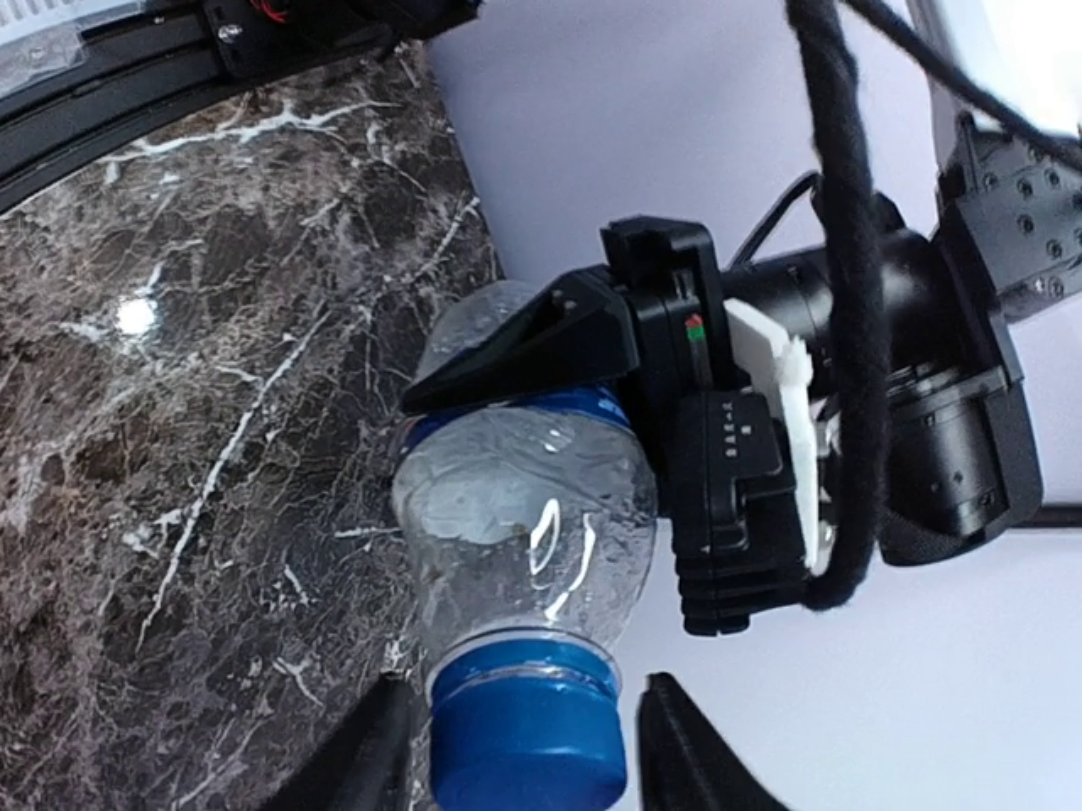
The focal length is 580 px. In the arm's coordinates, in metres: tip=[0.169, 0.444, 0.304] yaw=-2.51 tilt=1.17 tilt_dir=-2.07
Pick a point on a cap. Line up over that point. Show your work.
Cap: pixel (526, 740)
Where the gripper would land: (20, 499)
Error right in the image ≈ -0.024 m (as if seen from straight overhead; perspective puts the point's pixel right of the landing spot)
Error up in the image ≈ 0.009 m (as if seen from straight overhead; perspective puts the point's pixel below the landing spot)
Image right, in the arm's axes = (cos(yaw), sin(yaw)) = (cos(-2.51), sin(-2.51)) = (-0.807, -0.590)
Image up, in the arm's axes = (-sin(yaw), cos(yaw)) = (0.590, -0.807)
Move = error right × image right + error up × image up = -0.024 × (-0.807, -0.590) + 0.009 × (0.590, -0.807) = (0.025, 0.007) m
Target = tip + move = (0.169, 0.444) + (0.025, 0.007) = (0.194, 0.451) m
Distance to move = √(0.025² + 0.007²) = 0.026 m
Lined up to begin with (within 0.02 m)? 0.026 ≥ 0.02, so no
